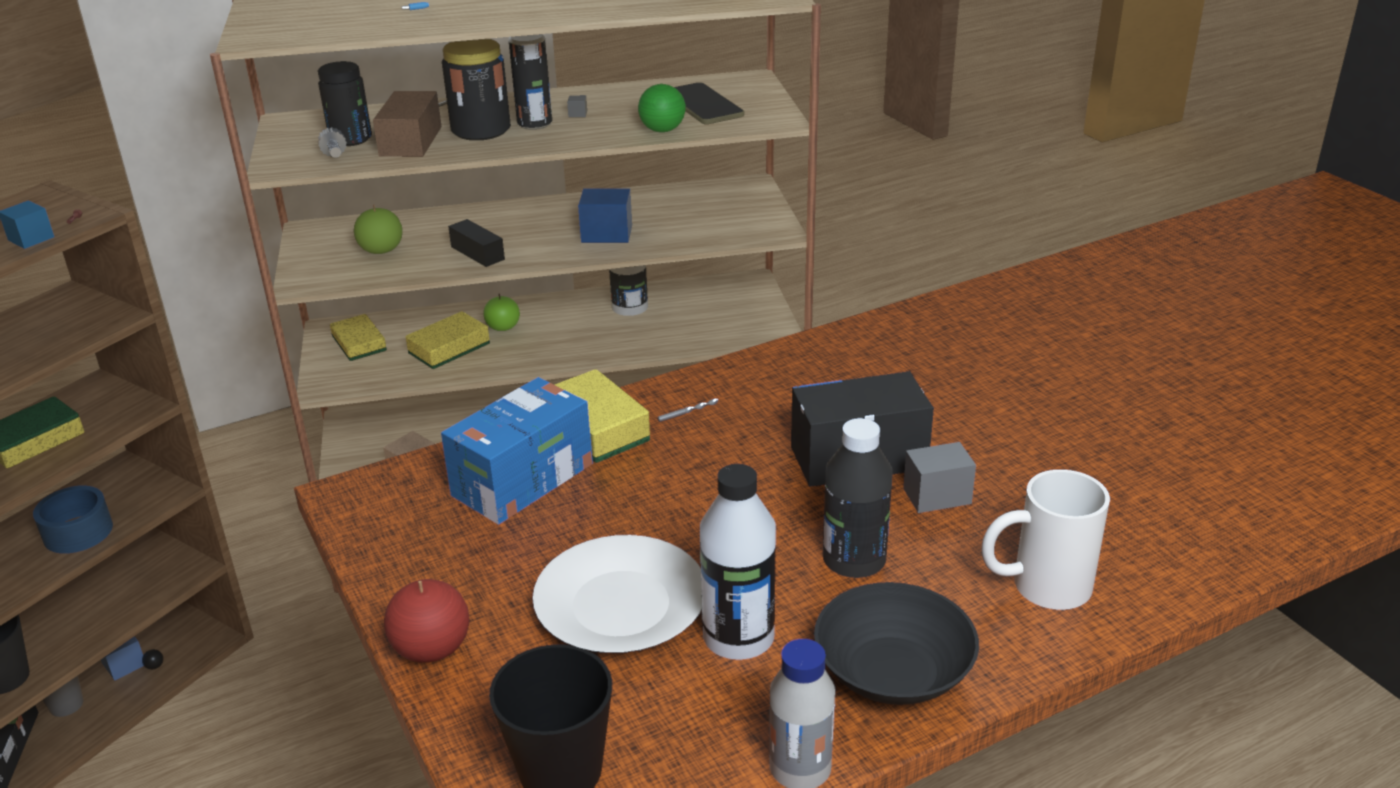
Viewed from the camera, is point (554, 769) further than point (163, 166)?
No

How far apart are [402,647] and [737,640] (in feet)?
0.864

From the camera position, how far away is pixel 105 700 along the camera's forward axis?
2000 millimetres

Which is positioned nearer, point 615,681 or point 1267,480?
point 615,681

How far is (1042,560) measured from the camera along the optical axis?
107.8 centimetres

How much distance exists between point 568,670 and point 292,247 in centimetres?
129.1

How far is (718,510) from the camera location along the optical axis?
1.000 m

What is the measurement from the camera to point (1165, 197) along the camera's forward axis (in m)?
3.423

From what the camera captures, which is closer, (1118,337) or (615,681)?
(615,681)

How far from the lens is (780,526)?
1.198 m

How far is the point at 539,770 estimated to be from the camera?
91.5 centimetres

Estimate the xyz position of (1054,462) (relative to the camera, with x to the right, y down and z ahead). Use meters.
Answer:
(0.341, 0.066, 1.270)

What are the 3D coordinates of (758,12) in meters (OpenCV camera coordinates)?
(0.081, -0.526, 1.820)

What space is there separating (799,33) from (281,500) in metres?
2.841

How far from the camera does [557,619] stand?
108.3 centimetres

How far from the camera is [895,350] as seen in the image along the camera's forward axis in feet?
4.752

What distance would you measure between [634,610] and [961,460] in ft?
1.088
